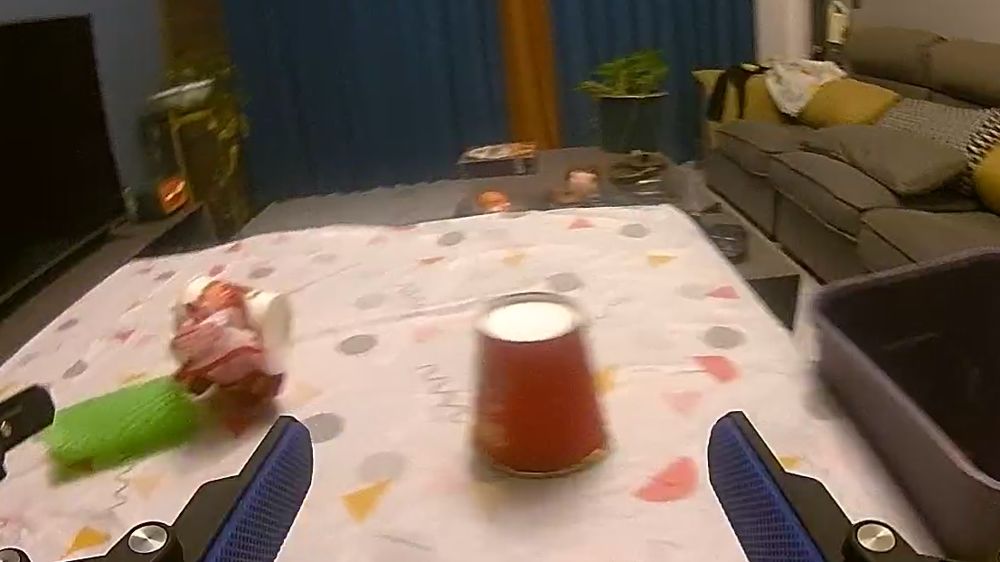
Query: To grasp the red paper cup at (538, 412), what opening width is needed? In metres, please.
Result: 0.059 metres
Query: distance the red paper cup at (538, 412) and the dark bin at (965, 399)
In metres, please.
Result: My estimate is 0.393 metres.
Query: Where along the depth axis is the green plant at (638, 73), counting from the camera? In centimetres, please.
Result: Around 139.7 centimetres.
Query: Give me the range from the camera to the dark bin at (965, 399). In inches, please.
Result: 14.0 inches, roughly.
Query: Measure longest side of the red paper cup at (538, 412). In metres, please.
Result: Around 0.096 metres, longest side.
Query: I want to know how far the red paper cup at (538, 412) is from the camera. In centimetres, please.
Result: The depth is 27.0 centimetres.
